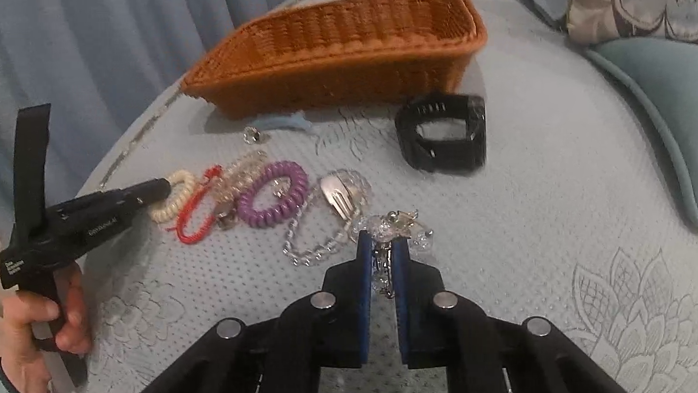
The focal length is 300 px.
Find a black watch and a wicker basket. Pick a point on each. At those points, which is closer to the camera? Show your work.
Black watch: pixel (448, 156), depth ≈ 18.3 cm
Wicker basket: pixel (358, 52), depth ≈ 20.5 cm
Comparison: 18.3 < 20.5
Answer: black watch
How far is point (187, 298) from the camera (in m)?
0.154
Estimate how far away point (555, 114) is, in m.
0.235
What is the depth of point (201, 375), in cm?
4.7
